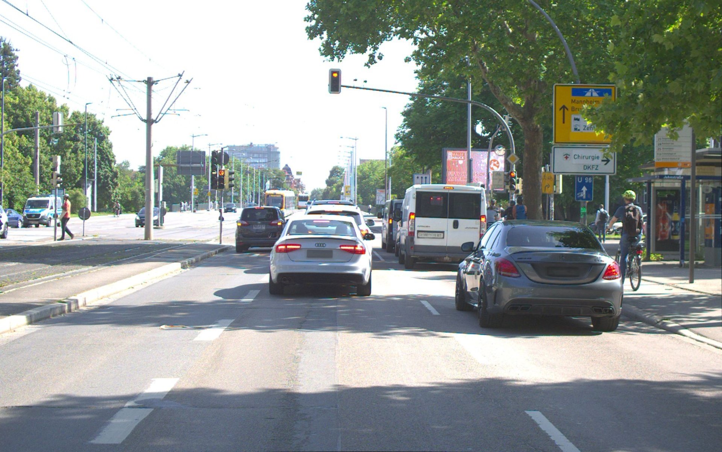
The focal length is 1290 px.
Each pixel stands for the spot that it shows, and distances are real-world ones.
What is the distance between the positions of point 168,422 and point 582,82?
36.1 m

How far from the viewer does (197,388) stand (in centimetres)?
1086

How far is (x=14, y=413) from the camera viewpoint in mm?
9628

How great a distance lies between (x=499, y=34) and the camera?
47.4 meters

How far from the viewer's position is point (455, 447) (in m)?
8.39

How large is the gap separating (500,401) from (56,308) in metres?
9.55

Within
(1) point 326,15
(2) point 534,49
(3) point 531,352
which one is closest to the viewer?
(3) point 531,352

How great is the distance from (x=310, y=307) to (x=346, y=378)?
28.3 ft

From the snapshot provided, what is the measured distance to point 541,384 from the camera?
1162 centimetres

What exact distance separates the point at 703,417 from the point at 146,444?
14.1ft

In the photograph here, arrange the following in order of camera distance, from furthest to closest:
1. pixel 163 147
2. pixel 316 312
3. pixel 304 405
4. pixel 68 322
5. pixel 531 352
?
pixel 163 147
pixel 316 312
pixel 68 322
pixel 531 352
pixel 304 405

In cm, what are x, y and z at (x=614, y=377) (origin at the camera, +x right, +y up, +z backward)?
(243, -147, -1225)

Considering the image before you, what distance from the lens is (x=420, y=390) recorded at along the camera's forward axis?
1106 cm

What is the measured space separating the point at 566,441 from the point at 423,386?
269 centimetres

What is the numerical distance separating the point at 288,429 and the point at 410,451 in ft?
3.67

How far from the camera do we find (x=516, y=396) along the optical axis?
35.3 feet

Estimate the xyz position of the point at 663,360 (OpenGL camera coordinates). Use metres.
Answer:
(3.25, -1.47, -13.73)

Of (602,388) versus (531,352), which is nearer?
(602,388)

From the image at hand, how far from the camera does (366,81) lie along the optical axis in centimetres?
5438

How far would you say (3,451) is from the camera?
8116mm

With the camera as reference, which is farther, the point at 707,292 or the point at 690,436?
the point at 707,292

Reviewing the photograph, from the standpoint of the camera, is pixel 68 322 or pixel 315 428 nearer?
pixel 315 428

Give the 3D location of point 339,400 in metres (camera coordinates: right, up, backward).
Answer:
(-0.16, -1.42, -10.33)
